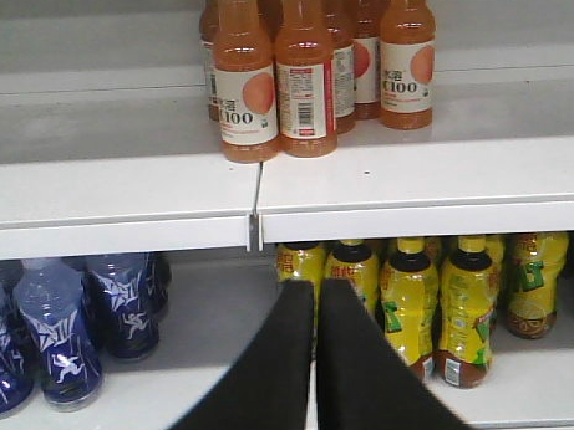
[request] In the actual world, the point at 166,206 is how far from the point at 272,47 (centimetres)? Format: JSON
[reply] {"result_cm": 19.8}
[request] Find the distance between the point at 472,168 and the camera. (Unit: centimetres) Format: JSON
[reply] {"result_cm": 62.1}
[request] What is the distance between the camera and the point at 141,231 (centimetres)? Format: JSON
[reply] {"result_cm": 58.0}
